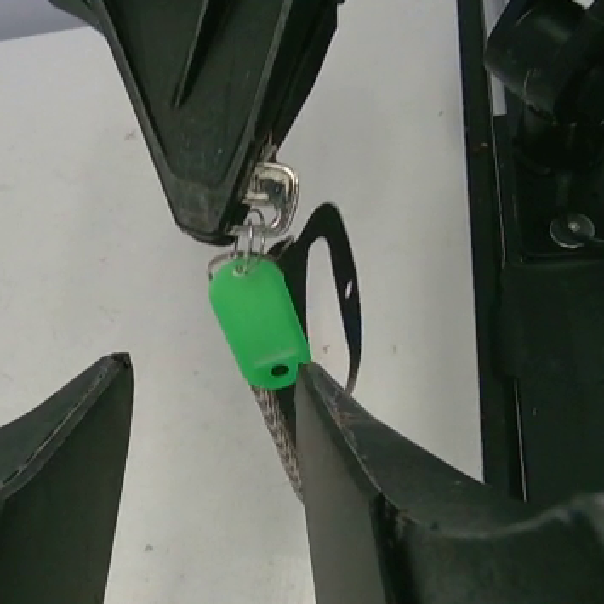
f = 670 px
Input: How far left or right should I steer the arm to line up with the green tag near (247, 290)? [cm] Roughly is fine.
Output: Right 1 cm
Input: How far to go forward till I'm level with the green tag near (247, 290)? [cm] Roughly is fine.
Output: Roughly 4 cm
